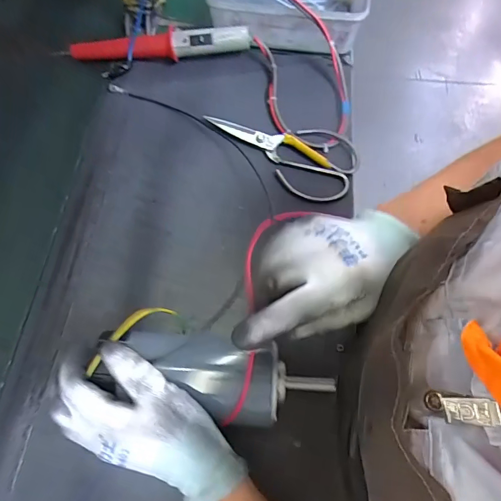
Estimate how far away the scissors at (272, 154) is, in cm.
49.7
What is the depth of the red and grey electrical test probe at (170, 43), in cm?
55.3
